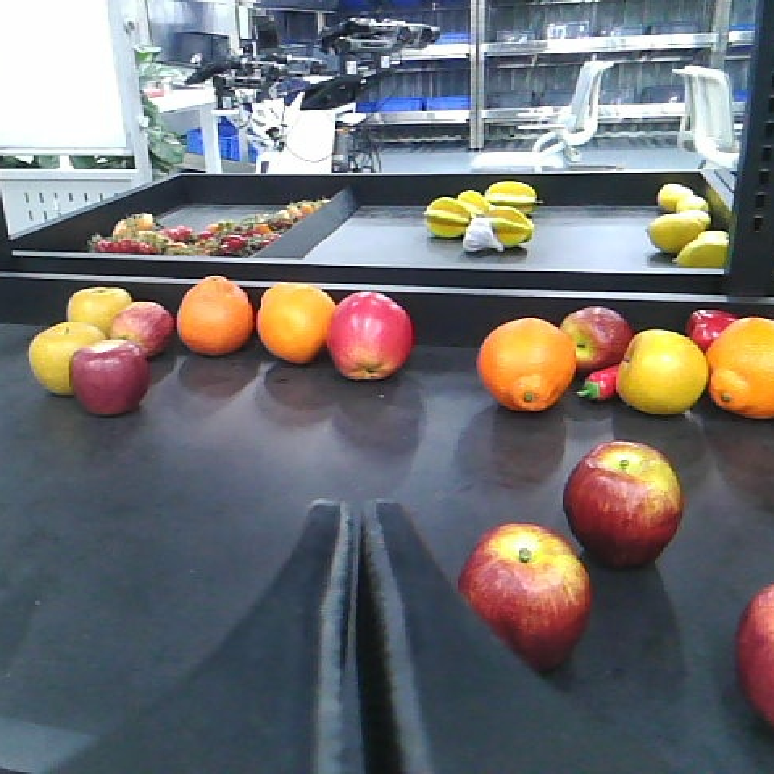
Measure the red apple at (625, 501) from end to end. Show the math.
Actual span ≈ 8.1 cm
Edge pixels: (583, 544), (668, 459)
Span in pixels = √((668 - 583)² + (544 - 459)²) = 120 px
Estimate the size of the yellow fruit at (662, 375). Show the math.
Actual span ≈ 8.0 cm
Edge pixels: (650, 414), (676, 334)
Span in pixels = √((676 - 650)² + (414 - 334)²) = 84 px
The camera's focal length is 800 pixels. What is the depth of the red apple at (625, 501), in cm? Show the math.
Distance from the camera = focal length × actual span / span in pixels = 800 × 8.1 / 120 = 54.0 cm
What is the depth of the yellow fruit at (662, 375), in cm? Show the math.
Distance from the camera = focal length × actual span / span in pixels = 800 × 8.0 / 84 = 76.2 cm
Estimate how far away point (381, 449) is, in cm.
75.2
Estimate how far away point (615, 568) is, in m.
0.557
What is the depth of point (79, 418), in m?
0.841
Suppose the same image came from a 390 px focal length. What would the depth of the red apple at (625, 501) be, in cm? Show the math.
Distance from the camera = focal length × actual span / span in pixels = 390 × 8.1 / 120 = 26.3 cm
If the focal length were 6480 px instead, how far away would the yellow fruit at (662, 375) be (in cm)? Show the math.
Distance from the camera = focal length × actual span / span in pixels = 6480 × 8.0 / 84 = 617.1 cm
